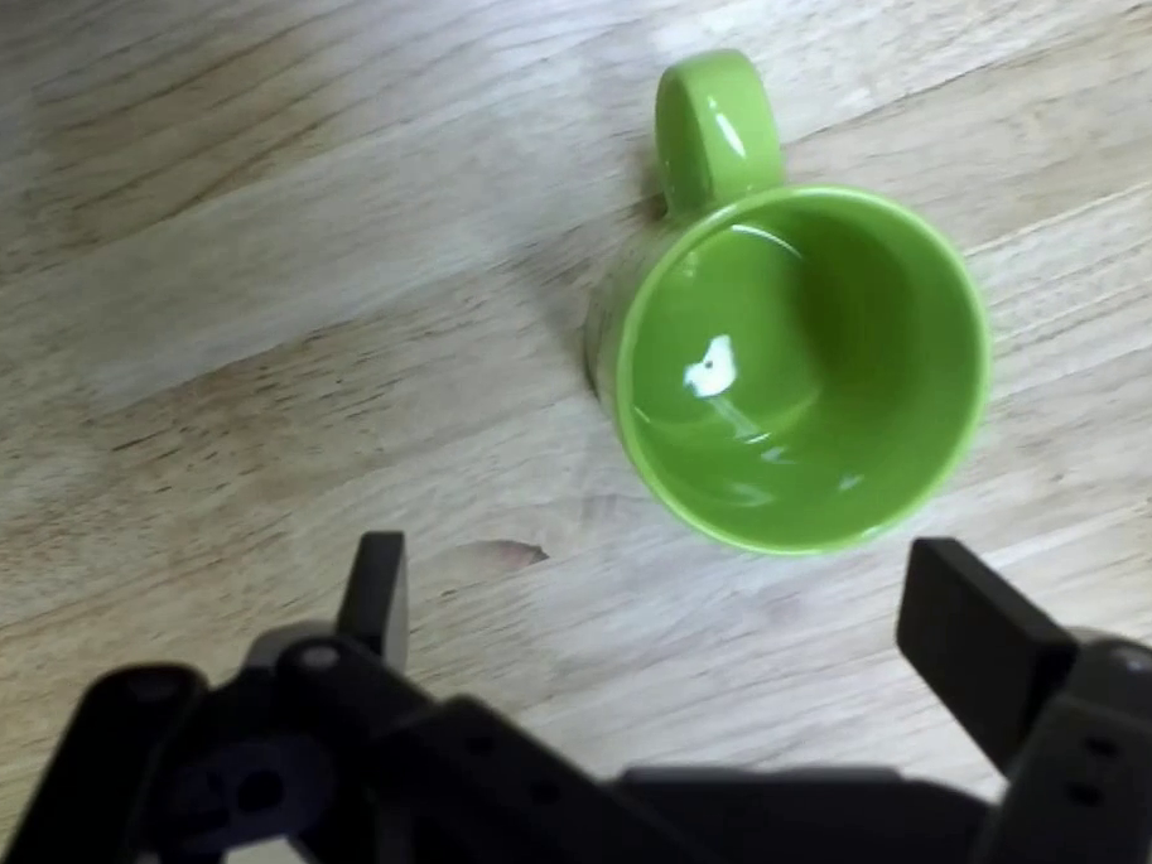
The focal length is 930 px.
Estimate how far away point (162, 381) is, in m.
0.315
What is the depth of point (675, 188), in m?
0.257
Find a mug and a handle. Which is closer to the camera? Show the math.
Mug: pixel (786, 336), depth: about 29.4 cm
Handle: pixel (713, 111), depth: about 21.6 cm
Comparison: 21.6 < 29.4
Closer: handle
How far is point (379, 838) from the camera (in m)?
0.099
